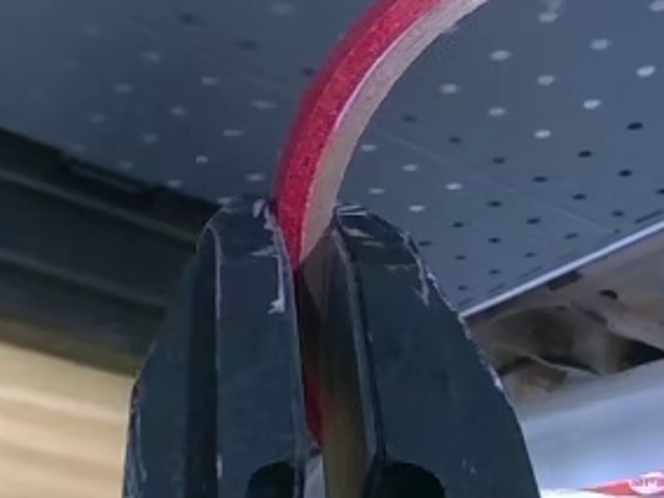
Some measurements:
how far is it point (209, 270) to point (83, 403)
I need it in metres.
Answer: ~0.299 meters
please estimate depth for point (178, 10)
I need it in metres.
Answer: ~0.302 meters
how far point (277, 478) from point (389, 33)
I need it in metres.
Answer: ~0.055 meters
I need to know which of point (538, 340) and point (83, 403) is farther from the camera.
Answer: point (538, 340)
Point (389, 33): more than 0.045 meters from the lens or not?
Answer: yes
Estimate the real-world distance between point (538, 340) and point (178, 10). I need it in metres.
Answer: ~1.084 meters
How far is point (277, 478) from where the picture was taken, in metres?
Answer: ~0.080 meters
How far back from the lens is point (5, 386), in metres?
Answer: ~0.365 meters
